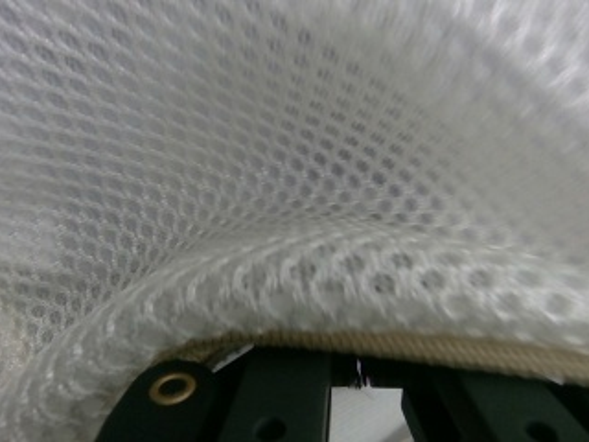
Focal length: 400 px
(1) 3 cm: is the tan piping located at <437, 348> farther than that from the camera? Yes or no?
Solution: Yes
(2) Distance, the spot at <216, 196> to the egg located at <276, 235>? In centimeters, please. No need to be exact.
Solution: Not in frame
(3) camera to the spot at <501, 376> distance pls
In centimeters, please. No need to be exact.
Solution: 6 cm
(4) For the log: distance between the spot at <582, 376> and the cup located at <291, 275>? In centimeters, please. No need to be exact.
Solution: No cup visible
